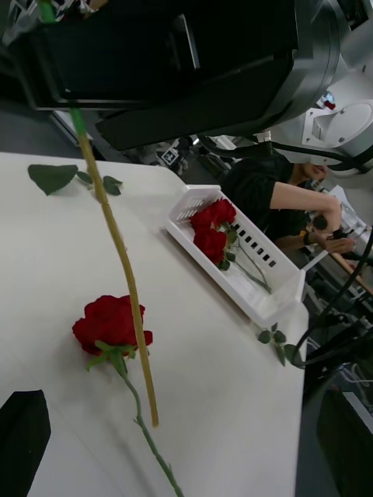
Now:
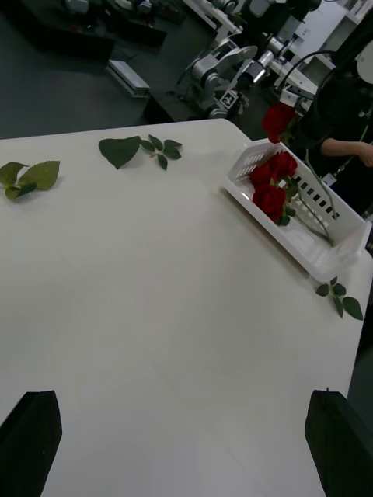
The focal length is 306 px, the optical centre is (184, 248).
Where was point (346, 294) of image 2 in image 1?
[287, 342]
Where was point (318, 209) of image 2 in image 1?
[256, 257]
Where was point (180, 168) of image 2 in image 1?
[119, 204]
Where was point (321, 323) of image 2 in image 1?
[265, 372]
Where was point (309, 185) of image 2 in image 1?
[247, 233]
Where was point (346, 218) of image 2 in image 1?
[282, 266]
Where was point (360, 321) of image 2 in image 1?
[302, 370]
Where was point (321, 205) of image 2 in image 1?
[258, 253]
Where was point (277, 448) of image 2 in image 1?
out of view
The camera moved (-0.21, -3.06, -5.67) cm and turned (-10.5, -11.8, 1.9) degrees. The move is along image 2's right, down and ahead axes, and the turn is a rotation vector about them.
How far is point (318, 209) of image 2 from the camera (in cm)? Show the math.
Same point in image 1: (256, 257)
Lens distortion: small
With the camera's turn undone = (256, 257) rotated by (10.5, 11.8, -1.9) degrees = (328, 195)
Shift in y = 195 - 209 = -14 px
Pixels from centre = 195 - 248 = -53 px
Depth = (focal length × move down - pixels from centre × move ahead) / shift = (306 × (-3.06) - (-53) × (-5.67)) / (-14) = (-936.36 - 300.51) / (-14) = -1236.87 / (-14) = 88.3 cm
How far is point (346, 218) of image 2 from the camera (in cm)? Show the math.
Same point in image 1: (282, 266)
Lens distortion: small
With the camera's turn undone = (282, 266) rotated by (10.5, 11.8, -1.9) degrees = (358, 204)
Shift in y = 204 - 218 = -14 px
Pixels from centre = 204 - 248 = -44 px
Depth = (focal length × move down - pixels from centre × move ahead) / shift = (306 × (-3.06) - (-44) × (-5.67)) / (-14) = (-936.36 - 249.48) / (-14) = -1185.84 / (-14) = 84.7 cm
